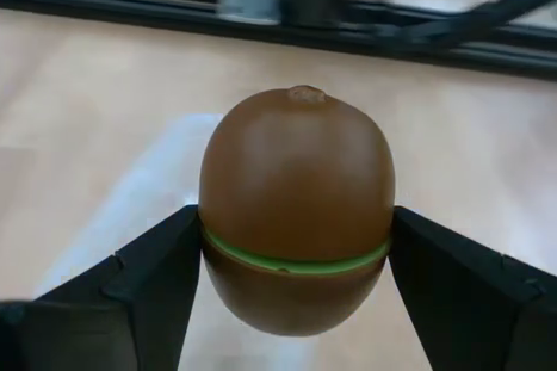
The brown kiwi is approximately forty-six millimetres in width.
The scene depth at the brown kiwi is eighty-two millimetres.
